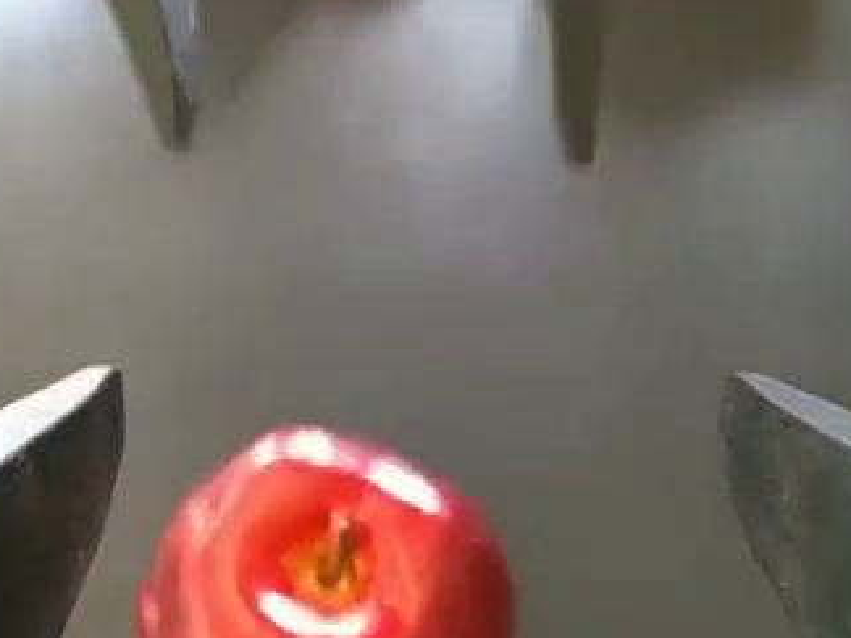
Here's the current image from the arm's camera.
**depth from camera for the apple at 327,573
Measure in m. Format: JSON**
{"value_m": 0.148}

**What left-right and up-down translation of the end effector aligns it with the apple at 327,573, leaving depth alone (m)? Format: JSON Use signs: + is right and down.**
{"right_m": -0.014, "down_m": 0.046}

